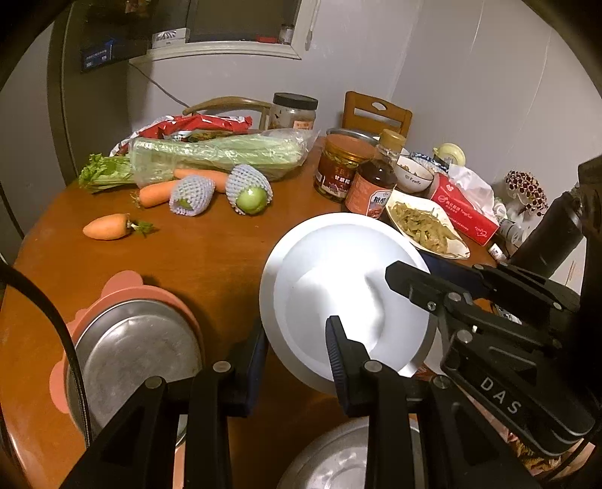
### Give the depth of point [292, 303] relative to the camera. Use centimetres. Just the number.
14.4

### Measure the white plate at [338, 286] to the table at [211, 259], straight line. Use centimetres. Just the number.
16.1

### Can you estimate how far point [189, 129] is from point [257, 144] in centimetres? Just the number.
12.8

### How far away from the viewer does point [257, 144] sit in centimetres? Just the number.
32.2

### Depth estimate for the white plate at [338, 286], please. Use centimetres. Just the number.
16.0

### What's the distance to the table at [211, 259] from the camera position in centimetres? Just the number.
25.4

